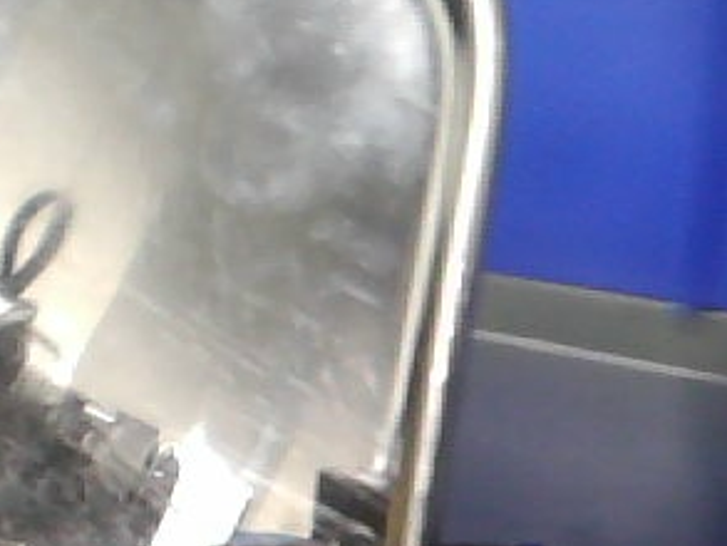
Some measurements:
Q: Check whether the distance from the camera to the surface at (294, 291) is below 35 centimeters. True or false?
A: True.
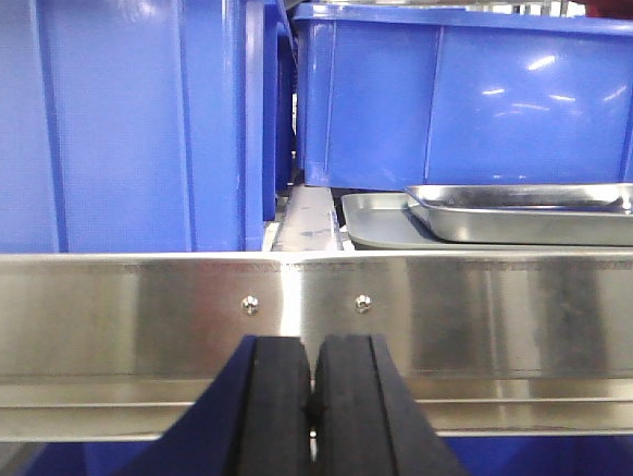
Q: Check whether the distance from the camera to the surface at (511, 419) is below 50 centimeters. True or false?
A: True.
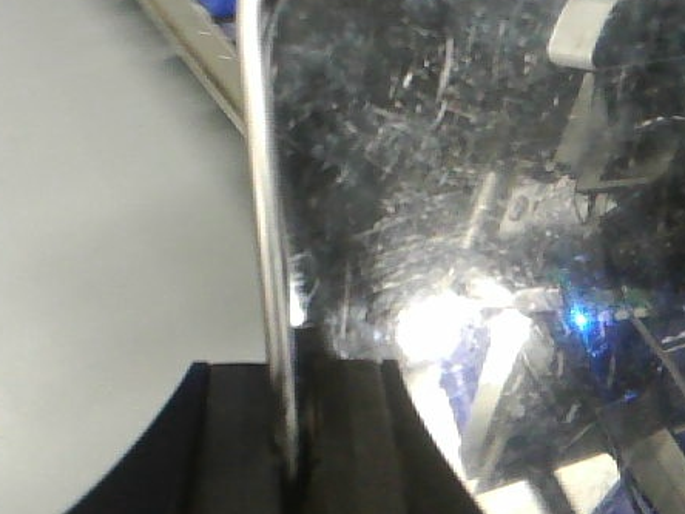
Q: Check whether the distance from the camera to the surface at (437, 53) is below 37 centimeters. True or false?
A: True.
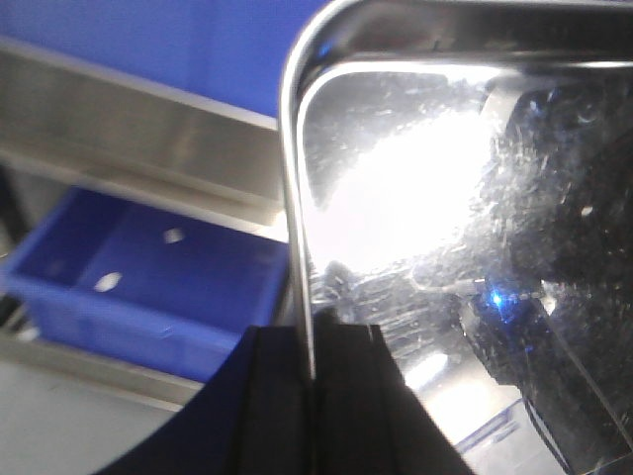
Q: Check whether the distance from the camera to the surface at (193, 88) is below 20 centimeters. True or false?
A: False.
